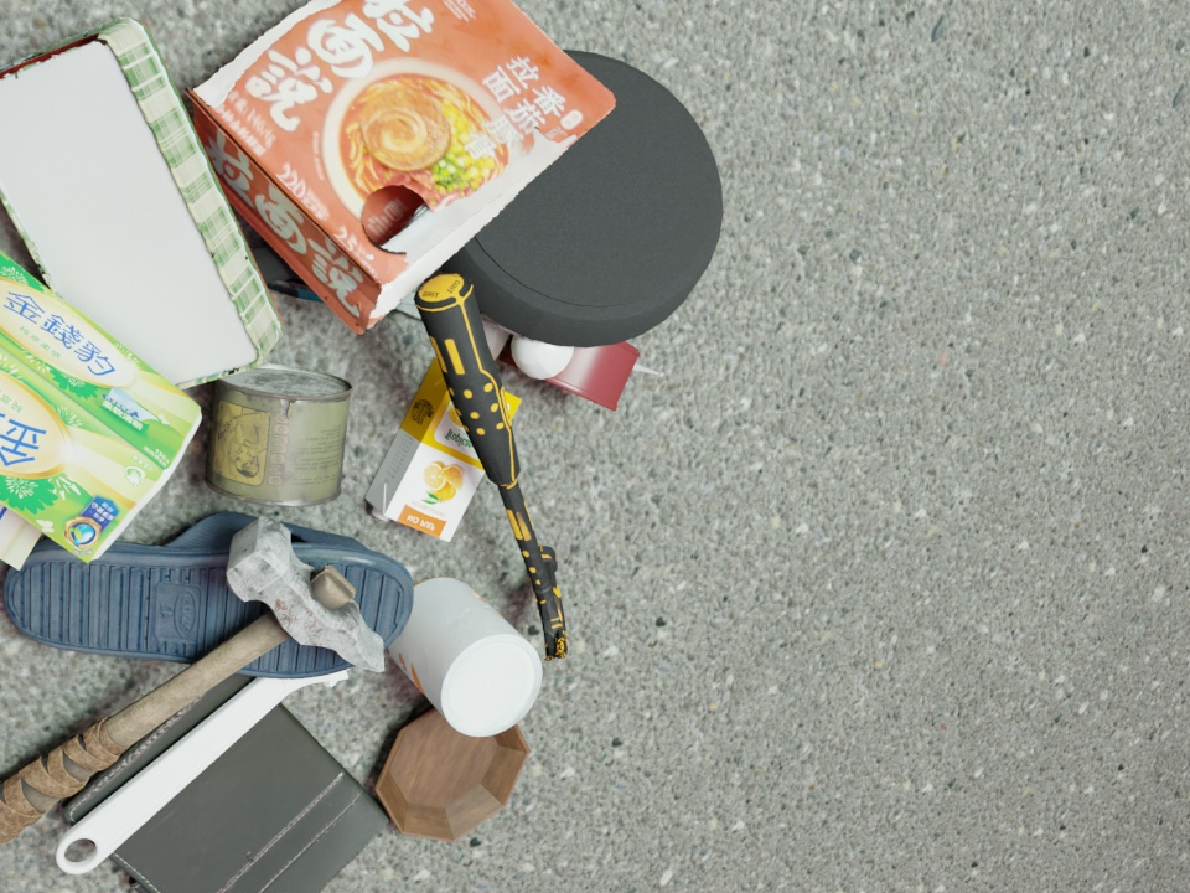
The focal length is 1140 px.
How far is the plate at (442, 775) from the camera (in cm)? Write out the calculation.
Opposite edges: (377, 776), (519, 775)
Real size across the line of sight ~ 11.4 cm
Size in the image = sqrt((519 - 377)**2 + (776 - 775)**2) = 142 px
Distance = focal length * real size / size in the image = 1140 * 11.4 / 142 = 91.5 cm
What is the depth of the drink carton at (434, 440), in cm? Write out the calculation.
Opposite edges: (442, 374), (372, 515)
Real size across the line of sight ~ 11.3 cm
Size in the image = sqrt((442 - 372)**2 + (515 - 374)**2) = 157 px
Distance = focal length * real size / size in the image = 1140 * 11.3 / 157 = 82.1 cm
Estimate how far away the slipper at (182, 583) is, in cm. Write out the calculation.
Opposite edges: (7, 570), (404, 627)
Real size across the line of sight ~ 27.0 cm
Size in the image = sqrt((404 - 7)**2 + (627 - 570)**2) = 401 px
Distance = focal length * real size / size in the image = 1140 * 27.0 / 401 = 76.8 cm
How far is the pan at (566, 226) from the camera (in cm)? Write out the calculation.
Opposite edges: (665, 86), (518, 334)
Real size across the line of sight ~ 18.6 cm
Size in the image = sqrt((665 - 518)**2 + (334 - 86)**2) = 288 px
Distance = focal length * real size / size in the image = 1140 * 18.6 / 288 = 73.6 cm
